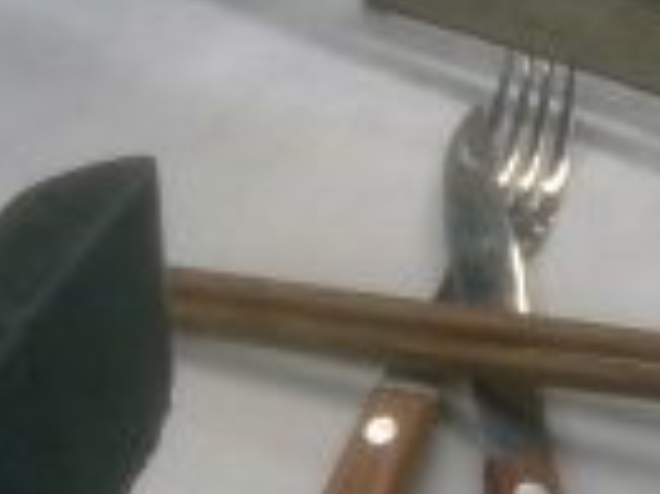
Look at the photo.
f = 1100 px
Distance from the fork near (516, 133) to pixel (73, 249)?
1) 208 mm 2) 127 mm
1
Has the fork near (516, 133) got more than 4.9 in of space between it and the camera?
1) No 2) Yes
2
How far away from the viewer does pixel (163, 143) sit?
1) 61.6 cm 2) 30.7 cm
2
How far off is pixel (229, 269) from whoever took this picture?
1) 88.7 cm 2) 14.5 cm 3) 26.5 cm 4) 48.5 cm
3
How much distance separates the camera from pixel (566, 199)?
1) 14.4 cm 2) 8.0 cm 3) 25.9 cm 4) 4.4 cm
3
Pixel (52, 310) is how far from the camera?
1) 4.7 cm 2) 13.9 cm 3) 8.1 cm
3
